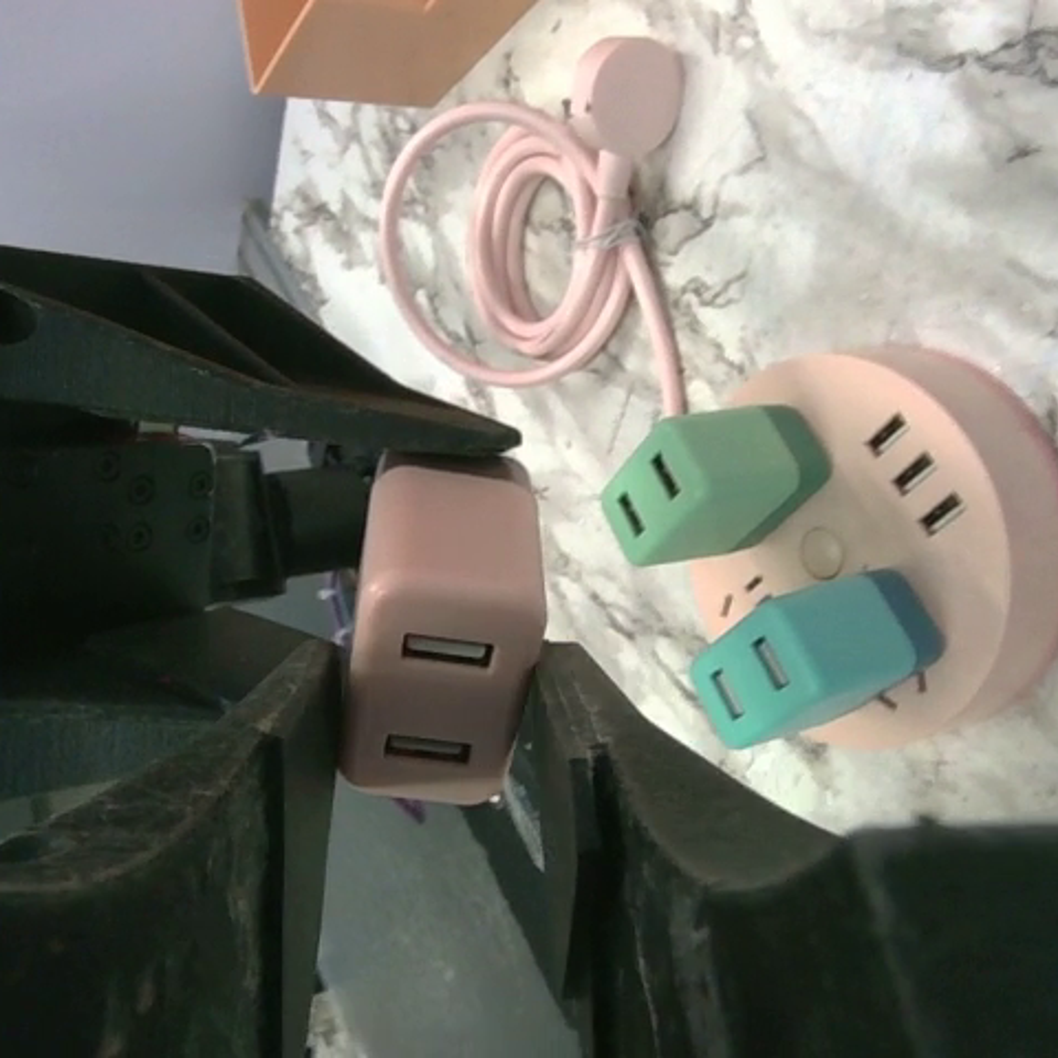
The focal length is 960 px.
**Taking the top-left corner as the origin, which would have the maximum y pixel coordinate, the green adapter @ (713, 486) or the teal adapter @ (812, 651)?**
the teal adapter

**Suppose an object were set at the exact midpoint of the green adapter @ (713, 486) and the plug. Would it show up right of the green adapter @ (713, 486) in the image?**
no

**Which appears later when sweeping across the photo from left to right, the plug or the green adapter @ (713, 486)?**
the green adapter

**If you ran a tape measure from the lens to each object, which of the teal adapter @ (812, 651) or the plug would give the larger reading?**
the teal adapter

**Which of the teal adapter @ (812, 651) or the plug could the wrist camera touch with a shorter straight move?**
the plug

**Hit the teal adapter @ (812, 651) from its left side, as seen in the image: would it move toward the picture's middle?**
no

